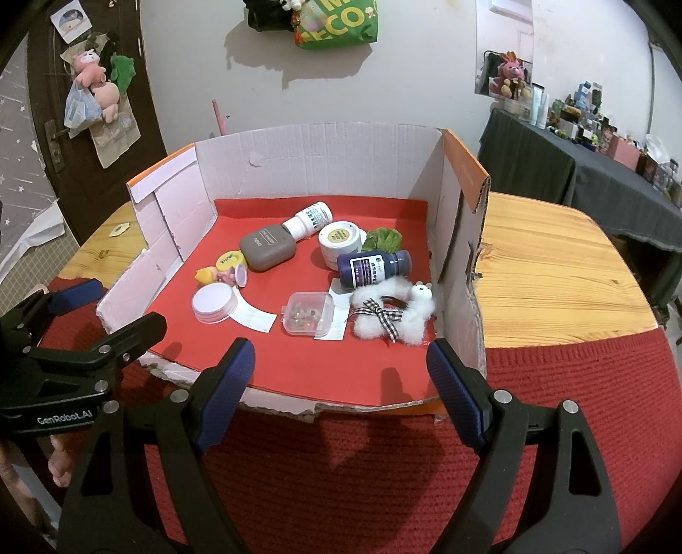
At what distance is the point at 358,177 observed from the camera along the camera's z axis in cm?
25.7

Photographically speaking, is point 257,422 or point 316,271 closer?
point 257,422

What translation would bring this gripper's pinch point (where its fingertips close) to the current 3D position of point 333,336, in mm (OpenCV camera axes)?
(-4, 8, 52)

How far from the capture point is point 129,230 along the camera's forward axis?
0.354 meters

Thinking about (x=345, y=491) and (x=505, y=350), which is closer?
(x=345, y=491)

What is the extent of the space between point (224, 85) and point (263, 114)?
0.931ft

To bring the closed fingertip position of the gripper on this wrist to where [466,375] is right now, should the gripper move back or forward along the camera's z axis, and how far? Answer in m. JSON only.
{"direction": "back", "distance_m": 0.051}

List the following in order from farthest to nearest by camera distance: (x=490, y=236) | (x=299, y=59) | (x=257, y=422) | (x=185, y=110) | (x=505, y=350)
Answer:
(x=185, y=110)
(x=299, y=59)
(x=490, y=236)
(x=505, y=350)
(x=257, y=422)

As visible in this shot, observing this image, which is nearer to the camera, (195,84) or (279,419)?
(279,419)

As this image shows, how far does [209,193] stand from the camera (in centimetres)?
29.4

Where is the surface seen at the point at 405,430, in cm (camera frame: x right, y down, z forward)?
(4.0, 9.5, 13.3)

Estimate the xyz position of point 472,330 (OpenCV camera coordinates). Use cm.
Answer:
(7.1, 3.1, 12.5)

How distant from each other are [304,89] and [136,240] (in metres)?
1.058

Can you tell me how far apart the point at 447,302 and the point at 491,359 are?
56 millimetres

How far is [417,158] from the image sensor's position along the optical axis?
9.00 inches

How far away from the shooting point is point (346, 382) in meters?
0.152

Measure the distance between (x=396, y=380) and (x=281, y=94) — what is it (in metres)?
1.305

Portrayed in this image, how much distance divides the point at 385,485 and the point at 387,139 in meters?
0.270

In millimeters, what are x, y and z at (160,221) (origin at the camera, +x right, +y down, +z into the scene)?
(-184, -52, 226)

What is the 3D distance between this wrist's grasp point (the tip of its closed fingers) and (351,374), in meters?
0.039

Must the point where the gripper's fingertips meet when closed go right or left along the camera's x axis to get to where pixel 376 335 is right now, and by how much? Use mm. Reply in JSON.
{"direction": "right", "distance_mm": 24}

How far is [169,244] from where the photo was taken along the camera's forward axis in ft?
0.802

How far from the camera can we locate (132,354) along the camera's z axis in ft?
0.331

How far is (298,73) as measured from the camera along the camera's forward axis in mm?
953

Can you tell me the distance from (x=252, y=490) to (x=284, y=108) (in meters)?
1.351

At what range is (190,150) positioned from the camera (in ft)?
0.811

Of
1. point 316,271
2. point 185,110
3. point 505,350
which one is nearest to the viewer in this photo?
point 505,350
